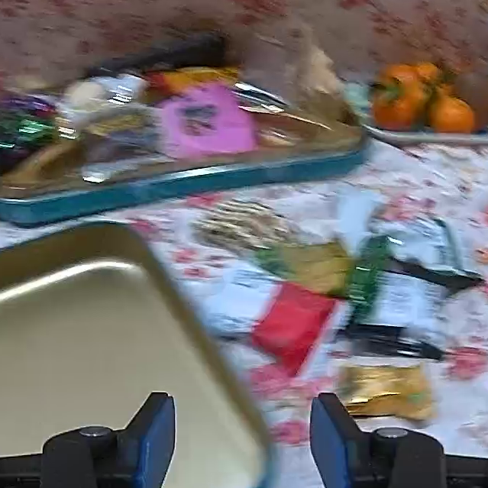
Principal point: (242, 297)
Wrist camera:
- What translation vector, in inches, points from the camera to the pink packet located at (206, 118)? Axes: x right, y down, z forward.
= (-1.1, -4.7, 17.0)
